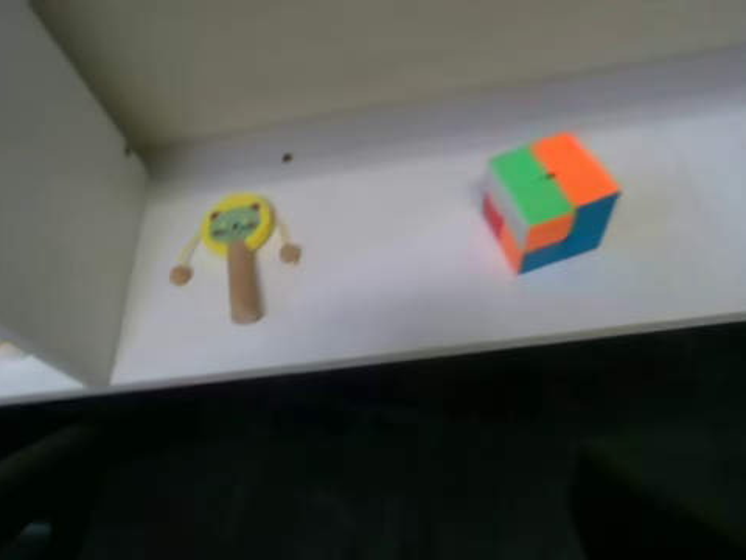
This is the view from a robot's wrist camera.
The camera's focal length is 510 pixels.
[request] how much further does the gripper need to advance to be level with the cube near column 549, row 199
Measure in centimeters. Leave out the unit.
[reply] 18.6
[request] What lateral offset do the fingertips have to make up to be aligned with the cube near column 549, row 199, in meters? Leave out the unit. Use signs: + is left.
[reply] -0.106
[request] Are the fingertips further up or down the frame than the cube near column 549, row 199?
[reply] down
